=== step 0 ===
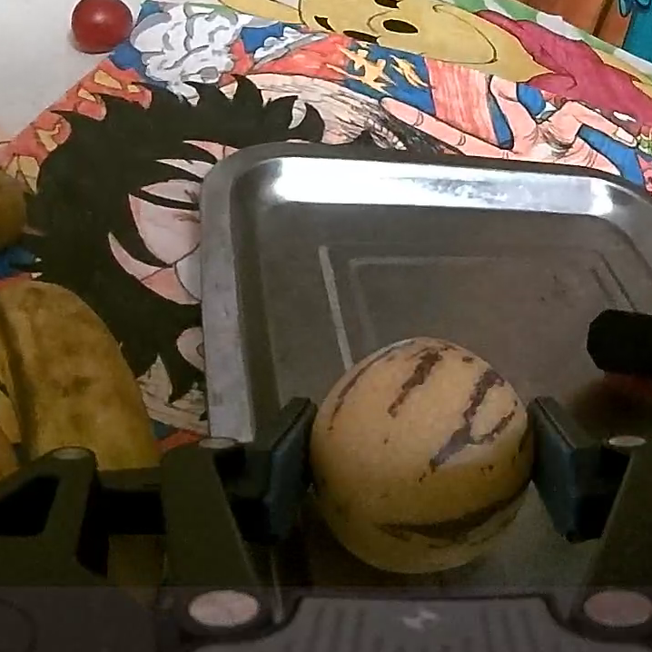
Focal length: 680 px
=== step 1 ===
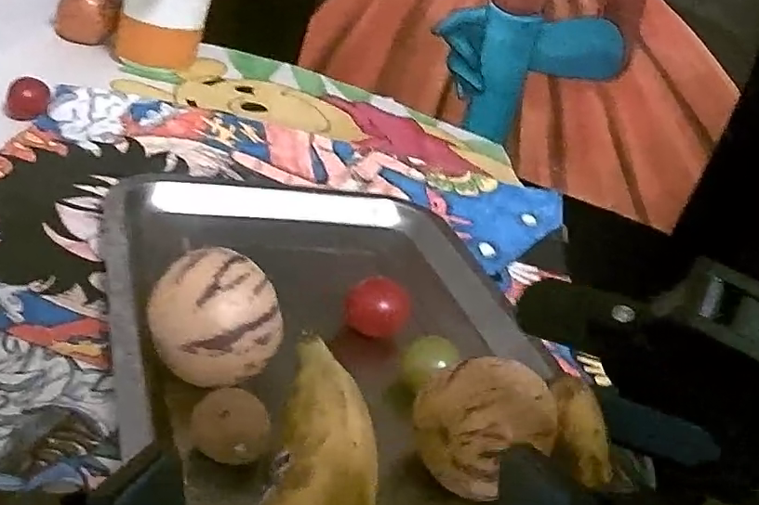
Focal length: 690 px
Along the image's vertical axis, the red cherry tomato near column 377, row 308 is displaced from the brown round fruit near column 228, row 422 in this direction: up.
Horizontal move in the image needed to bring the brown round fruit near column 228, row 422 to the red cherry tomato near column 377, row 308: right.
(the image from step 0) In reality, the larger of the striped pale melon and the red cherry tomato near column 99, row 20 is the striped pale melon.
